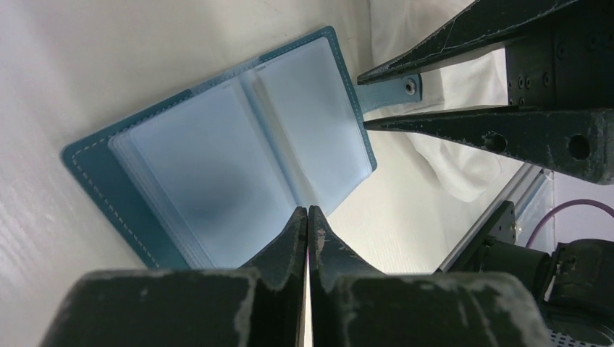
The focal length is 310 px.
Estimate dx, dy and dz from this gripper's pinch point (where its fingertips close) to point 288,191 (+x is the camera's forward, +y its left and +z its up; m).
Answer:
(0.036, 0.012, 0.008)

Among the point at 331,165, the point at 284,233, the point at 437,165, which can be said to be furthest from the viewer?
the point at 437,165

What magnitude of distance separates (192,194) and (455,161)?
197mm

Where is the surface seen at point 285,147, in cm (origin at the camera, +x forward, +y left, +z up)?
(18.1, 1.5, 1.5)

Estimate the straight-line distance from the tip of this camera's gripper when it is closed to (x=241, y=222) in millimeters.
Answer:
40

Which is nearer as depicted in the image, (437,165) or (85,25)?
(85,25)

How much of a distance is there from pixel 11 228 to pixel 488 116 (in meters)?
0.186

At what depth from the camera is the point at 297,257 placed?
0.284 ft

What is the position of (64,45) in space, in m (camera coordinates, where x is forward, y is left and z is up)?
(0.117, 0.094, 0.049)

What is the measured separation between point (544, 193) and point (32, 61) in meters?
0.648

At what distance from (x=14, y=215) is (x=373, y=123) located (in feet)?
0.536

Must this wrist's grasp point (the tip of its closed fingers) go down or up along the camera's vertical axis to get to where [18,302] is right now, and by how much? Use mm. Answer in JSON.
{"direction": "down", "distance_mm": 29}

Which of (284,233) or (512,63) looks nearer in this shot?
(284,233)

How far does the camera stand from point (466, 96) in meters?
0.235

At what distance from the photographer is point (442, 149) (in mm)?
231

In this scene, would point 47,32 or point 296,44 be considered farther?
point 296,44

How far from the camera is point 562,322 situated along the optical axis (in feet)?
0.903

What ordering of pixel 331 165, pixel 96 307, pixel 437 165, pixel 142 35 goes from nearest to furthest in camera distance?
pixel 96 307 < pixel 142 35 < pixel 331 165 < pixel 437 165

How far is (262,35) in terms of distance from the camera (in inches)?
6.62

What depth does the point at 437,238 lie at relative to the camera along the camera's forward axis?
31.2 centimetres

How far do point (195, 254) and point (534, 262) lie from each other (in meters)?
0.332

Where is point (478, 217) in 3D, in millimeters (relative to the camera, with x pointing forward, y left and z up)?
(370, -198, -52)

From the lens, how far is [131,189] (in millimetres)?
135

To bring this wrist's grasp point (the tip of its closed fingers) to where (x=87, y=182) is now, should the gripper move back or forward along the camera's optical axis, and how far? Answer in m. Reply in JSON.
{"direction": "back", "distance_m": 0.024}

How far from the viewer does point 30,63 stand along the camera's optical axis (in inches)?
4.40

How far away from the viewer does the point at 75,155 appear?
0.122m

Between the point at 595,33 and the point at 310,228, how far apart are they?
0.114 metres
